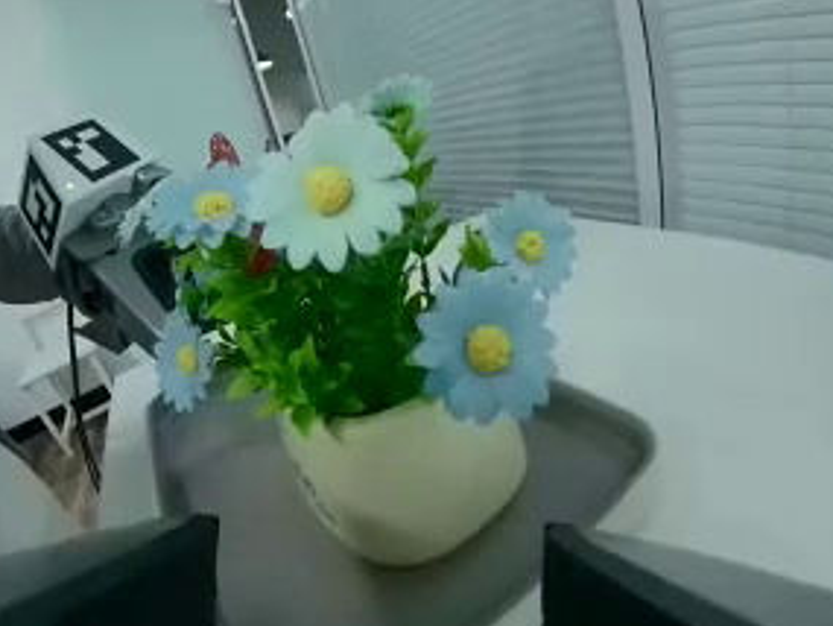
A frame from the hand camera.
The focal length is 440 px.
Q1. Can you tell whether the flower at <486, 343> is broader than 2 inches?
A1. no

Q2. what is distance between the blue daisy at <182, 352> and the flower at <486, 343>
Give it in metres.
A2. 0.104 metres or so.

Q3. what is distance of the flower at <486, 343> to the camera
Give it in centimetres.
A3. Roughly 10.6 centimetres.

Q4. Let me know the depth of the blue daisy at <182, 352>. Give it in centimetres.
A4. Its depth is about 14.6 centimetres.

